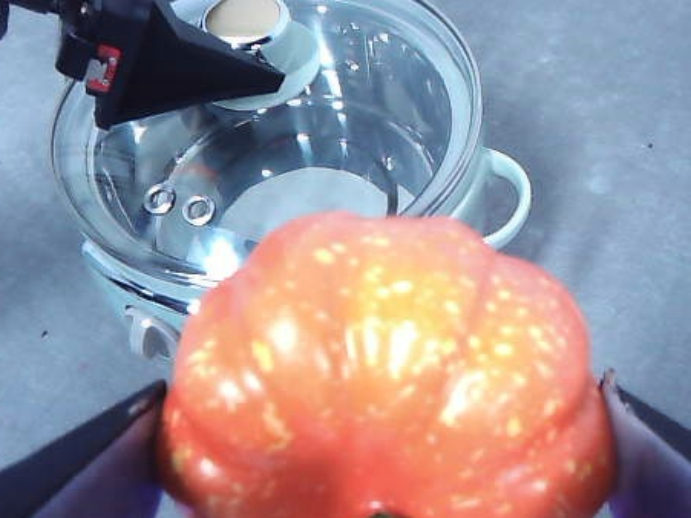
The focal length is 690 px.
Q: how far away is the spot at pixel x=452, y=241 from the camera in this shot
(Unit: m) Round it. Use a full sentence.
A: The estimated depth of the spot at pixel x=452, y=241 from the camera is 0.12 metres.
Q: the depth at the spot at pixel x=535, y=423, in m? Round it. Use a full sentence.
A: The camera sees the spot at pixel x=535, y=423 at a depth of 0.10 metres.
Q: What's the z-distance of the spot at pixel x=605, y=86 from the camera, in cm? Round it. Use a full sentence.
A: The distance from the camera to the spot at pixel x=605, y=86 is 56 centimetres.
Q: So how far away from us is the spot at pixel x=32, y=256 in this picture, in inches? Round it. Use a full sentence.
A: The range from the camera to the spot at pixel x=32, y=256 is 21 inches.
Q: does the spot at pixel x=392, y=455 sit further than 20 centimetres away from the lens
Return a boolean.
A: false
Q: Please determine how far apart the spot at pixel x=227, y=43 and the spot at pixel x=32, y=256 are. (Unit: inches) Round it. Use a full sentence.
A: A straight line from the spot at pixel x=227, y=43 to the spot at pixel x=32, y=256 would be 11 inches long.
